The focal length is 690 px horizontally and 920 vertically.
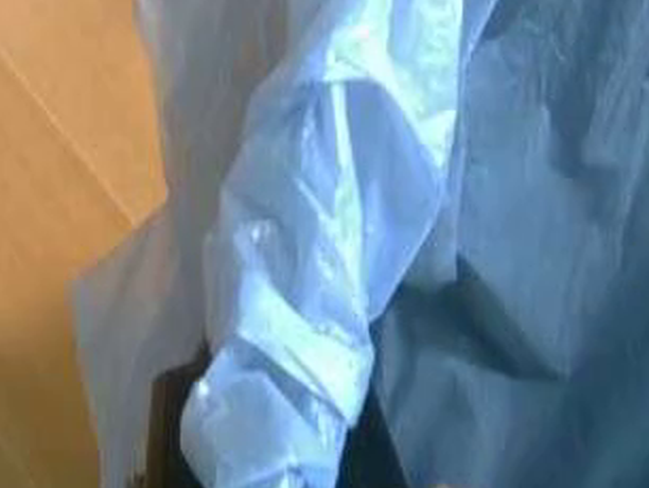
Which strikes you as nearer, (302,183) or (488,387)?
(302,183)

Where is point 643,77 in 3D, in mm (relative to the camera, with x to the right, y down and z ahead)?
(81, -31, 201)

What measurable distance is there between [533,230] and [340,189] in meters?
0.13

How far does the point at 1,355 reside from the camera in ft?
1.28

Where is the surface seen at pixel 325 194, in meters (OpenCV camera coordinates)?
(0.000, -0.005, 0.102)

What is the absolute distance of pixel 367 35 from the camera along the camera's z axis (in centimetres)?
10.5

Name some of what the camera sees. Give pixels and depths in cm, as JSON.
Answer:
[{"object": "blue bag", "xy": [624, 245], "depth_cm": 21.9}]

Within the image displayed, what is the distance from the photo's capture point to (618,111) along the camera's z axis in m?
0.20

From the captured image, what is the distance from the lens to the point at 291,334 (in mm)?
100

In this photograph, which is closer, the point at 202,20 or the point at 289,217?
the point at 289,217

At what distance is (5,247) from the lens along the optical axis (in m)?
0.42

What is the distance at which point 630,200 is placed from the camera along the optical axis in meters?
0.21

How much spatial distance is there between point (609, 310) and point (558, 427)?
0.03 metres

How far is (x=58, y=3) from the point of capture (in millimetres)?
528

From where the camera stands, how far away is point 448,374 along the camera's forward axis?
0.24m

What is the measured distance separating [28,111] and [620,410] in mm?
406

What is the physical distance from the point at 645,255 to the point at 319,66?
0.15 metres

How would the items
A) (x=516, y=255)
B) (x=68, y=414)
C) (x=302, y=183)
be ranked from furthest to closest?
(x=68, y=414) > (x=516, y=255) > (x=302, y=183)
